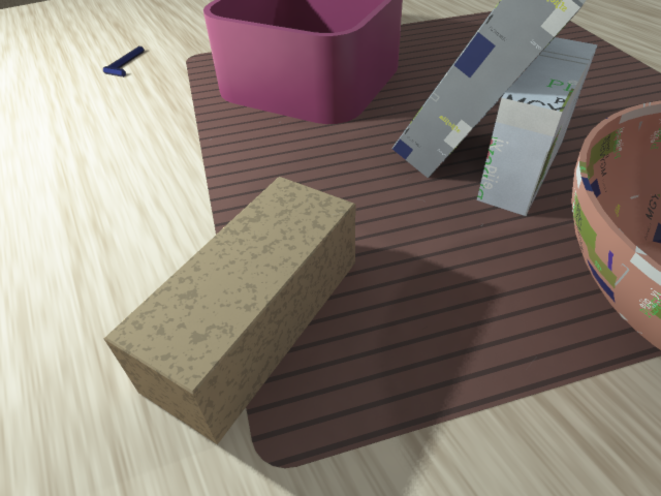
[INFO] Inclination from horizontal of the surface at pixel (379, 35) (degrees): 90
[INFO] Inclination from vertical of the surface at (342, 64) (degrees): 0
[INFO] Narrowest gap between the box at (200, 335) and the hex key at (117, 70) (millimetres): 297
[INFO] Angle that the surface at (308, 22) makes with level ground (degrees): 90
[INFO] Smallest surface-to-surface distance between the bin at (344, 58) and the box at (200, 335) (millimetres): 139
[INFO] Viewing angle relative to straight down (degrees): 45
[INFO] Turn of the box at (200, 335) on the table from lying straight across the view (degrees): 59
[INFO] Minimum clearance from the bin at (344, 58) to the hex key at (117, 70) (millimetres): 108
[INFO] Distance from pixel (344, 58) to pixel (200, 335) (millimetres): 259
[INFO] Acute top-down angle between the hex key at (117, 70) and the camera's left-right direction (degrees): 68
